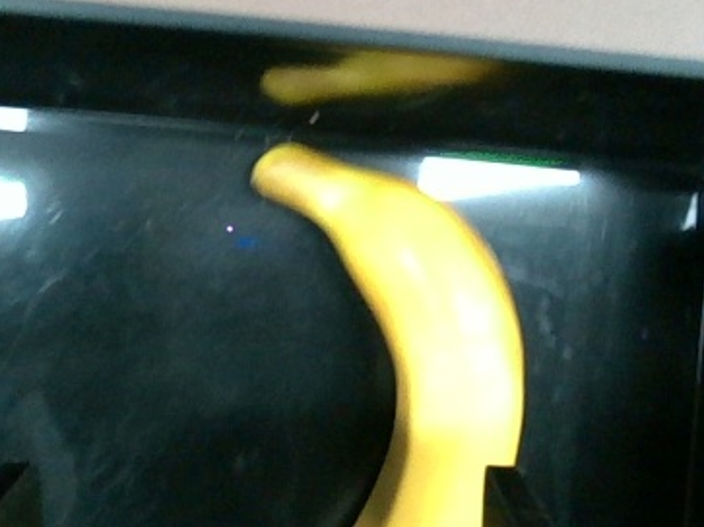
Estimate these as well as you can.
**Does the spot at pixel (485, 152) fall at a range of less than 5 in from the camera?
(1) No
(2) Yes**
(1)

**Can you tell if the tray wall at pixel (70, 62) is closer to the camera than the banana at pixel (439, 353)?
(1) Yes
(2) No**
(1)

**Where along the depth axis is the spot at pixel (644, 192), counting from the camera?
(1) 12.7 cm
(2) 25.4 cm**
(2)

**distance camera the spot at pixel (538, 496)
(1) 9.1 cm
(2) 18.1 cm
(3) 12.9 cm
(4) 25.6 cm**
(4)

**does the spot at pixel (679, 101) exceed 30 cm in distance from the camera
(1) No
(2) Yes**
(1)

